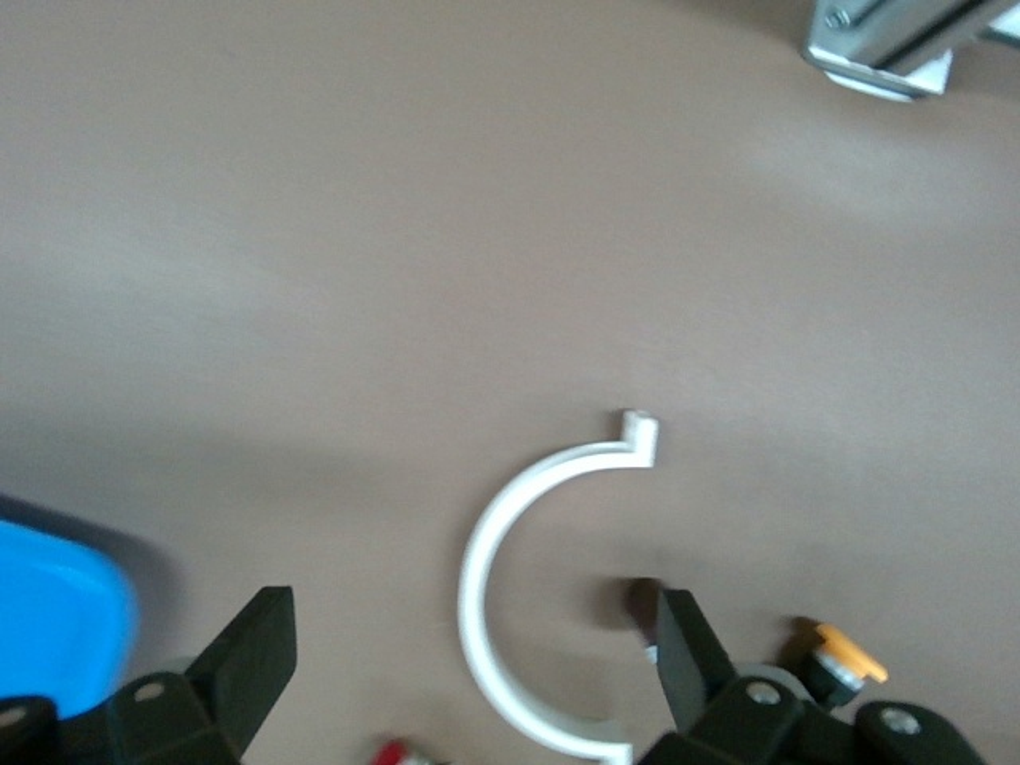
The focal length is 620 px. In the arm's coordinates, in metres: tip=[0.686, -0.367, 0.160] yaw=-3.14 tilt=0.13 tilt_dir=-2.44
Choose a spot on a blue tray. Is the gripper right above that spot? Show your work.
Blue tray: at (69, 612)
Going straight down, the gripper lands at: (466, 504)
Offset right in the image ≈ -0.204 m
Offset up in the image ≈ -0.049 m
Image right, in the arm's axes = (cos(yaw), sin(yaw)) = (cos(-3.14), sin(-3.14)) = (-1.000, -0.002)
Image up, in the arm's axes = (-sin(yaw), cos(yaw)) = (0.002, -1.000)
Move = offset right × image right + offset up × image up = -0.204 × (-1.000, -0.002) + (-0.049) × (0.002, -1.000) = (0.204, 0.049) m
Goal = tip + move = (0.686, -0.367) + (0.204, 0.049) = (0.890, -0.318) m
Distance to move = √(0.204² + 0.049²) = 0.210 m
Lined up (within 0.02 m)? 0.210 ≥ 0.02, so no
